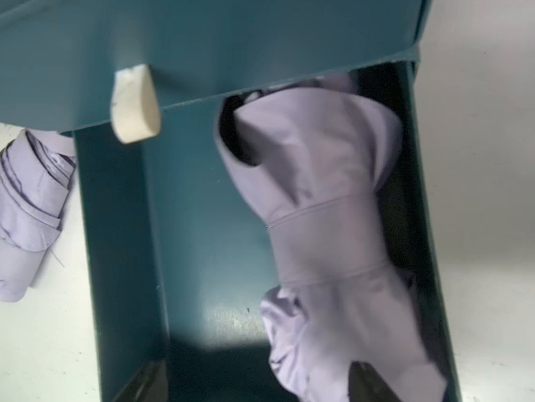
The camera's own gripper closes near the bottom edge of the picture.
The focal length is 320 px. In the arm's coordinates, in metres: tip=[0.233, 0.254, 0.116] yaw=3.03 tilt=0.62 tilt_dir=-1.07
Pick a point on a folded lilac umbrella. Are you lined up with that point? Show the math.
Folded lilac umbrella: pixel (329, 235)
Where the gripper would land, going straight down: (292, 327)
Gap right in the image ≈ 0.016 m
Gap up in the image ≈ 0.038 m
Image right, in the arm's axes = (cos(yaw), sin(yaw)) = (cos(3.03), sin(3.03)) = (-0.994, 0.111)
Image up, in the arm's axes = (-sin(yaw), cos(yaw)) = (-0.111, -0.994)
Move = gap right · image right + gap up · image up = 0.016 · (-0.994, 0.111) + 0.038 · (-0.111, -0.994) = (-0.020, -0.036) m
Goal = tip + move = (0.233, 0.254) + (-0.020, -0.036) = (0.213, 0.218) m
Length of the move = √((-0.020)² + (-0.036)²) = 0.041 m
Lined up (within 0.02 m)? 0.041 ≥ 0.02, so no
